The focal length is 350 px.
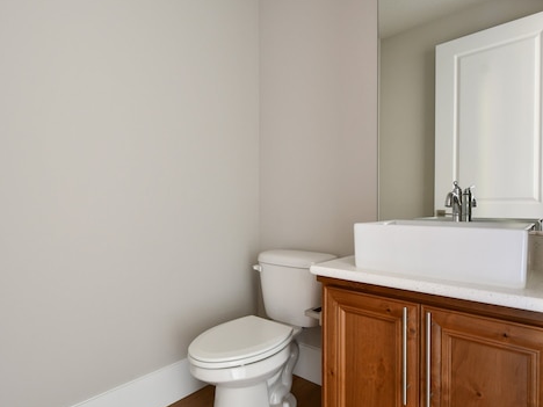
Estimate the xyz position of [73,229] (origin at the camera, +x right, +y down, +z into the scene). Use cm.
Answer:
(-85, 11, 152)

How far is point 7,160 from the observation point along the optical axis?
4.43 ft

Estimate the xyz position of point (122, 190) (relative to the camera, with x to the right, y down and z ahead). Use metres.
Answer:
(-0.70, -0.06, 1.66)

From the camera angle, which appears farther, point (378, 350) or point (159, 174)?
point (159, 174)

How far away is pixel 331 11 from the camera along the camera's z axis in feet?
6.18

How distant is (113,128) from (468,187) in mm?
1568

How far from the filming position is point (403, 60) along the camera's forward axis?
163 centimetres

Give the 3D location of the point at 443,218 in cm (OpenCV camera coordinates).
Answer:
(74, 6, 150)

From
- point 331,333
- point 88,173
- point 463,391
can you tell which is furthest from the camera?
point 88,173

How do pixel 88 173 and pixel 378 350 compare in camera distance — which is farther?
pixel 88 173

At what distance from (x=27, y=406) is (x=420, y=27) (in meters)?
2.29

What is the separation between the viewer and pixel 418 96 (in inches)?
62.2

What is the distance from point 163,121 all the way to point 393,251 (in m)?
1.28

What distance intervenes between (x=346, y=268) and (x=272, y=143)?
1145 mm

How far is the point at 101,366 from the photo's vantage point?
161cm

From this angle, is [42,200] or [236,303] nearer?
[42,200]

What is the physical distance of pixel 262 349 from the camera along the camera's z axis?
4.83 ft

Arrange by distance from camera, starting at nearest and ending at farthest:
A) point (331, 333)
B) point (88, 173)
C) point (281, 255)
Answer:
point (331, 333) → point (88, 173) → point (281, 255)

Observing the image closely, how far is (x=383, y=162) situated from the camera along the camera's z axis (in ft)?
5.55

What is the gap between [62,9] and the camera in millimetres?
1473

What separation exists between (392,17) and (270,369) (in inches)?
66.6

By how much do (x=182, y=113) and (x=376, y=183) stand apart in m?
1.07

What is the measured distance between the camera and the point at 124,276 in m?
1.68
